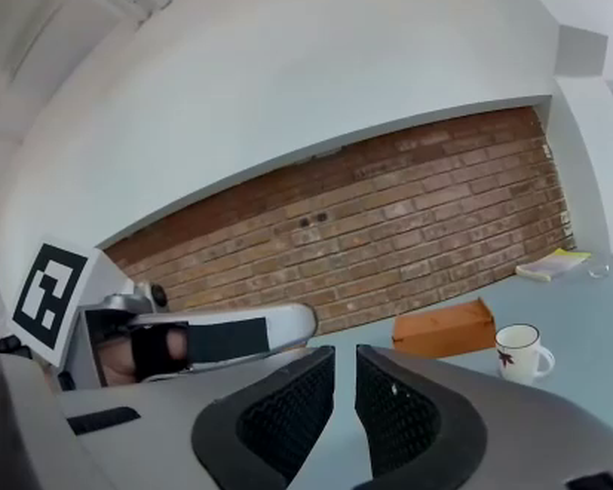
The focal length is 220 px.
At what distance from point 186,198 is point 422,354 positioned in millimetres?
930

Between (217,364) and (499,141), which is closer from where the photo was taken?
(217,364)

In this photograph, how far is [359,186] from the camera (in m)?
0.782

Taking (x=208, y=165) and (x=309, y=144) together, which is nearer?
(x=309, y=144)

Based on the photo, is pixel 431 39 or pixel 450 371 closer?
pixel 450 371

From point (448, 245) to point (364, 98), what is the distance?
59.4 centimetres

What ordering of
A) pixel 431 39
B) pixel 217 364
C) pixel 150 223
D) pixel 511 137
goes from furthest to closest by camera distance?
pixel 150 223, pixel 511 137, pixel 431 39, pixel 217 364

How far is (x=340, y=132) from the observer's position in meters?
0.658

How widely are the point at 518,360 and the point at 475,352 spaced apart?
0.566 ft

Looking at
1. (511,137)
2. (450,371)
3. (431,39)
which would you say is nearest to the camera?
(450,371)

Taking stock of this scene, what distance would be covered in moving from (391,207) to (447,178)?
0.794ft

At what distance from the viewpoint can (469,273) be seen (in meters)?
0.698

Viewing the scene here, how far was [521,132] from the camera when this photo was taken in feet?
1.992

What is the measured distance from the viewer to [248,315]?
12.3 centimetres

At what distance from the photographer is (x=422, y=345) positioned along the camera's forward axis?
1.480 ft

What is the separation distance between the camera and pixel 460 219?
2.293 ft

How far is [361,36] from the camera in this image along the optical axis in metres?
0.618

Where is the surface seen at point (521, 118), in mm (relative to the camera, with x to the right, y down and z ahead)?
(879, -533, 600)

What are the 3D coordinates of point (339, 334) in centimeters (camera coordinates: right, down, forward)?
(11.5, 33.2, 78.9)

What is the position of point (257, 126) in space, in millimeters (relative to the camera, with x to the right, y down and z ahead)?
(-176, -404, 718)

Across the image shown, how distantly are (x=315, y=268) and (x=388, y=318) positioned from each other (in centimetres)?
33.2

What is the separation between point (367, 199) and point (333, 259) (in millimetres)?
251

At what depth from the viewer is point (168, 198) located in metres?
0.818
